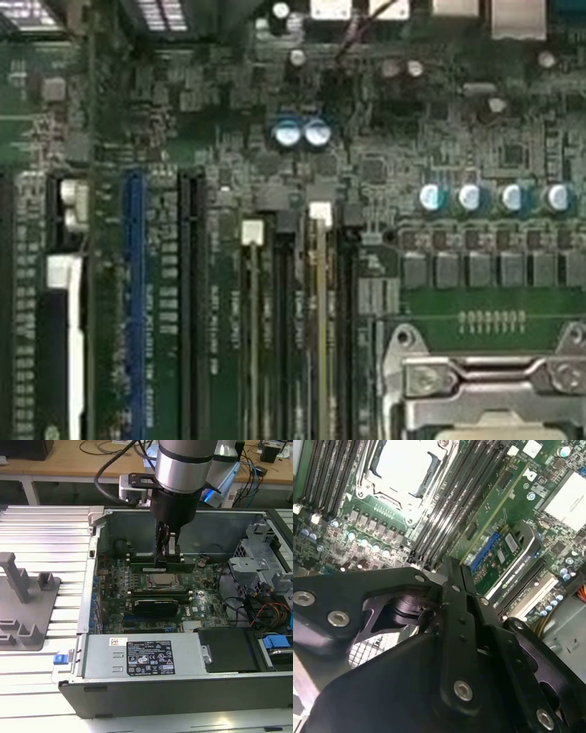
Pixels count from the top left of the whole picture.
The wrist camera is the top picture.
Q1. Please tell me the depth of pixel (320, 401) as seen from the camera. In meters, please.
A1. Around 0.276 meters

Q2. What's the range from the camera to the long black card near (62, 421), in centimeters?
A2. Around 20.4 centimeters

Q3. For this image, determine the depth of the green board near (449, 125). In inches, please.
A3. Around 11.1 inches

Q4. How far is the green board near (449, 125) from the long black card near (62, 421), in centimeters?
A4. Around 15.3 centimeters

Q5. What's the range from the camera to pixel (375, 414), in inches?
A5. Around 10.9 inches

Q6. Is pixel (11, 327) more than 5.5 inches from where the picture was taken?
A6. Yes

